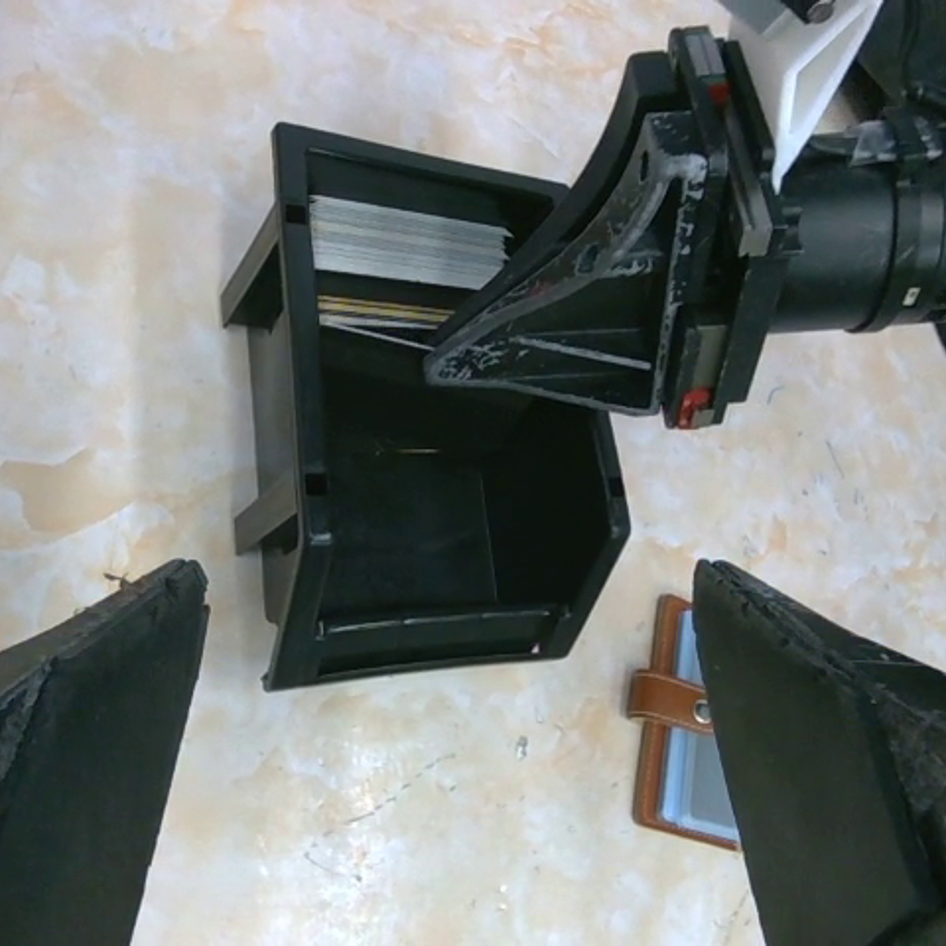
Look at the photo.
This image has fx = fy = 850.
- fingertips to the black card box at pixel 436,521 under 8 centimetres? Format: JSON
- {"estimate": false}
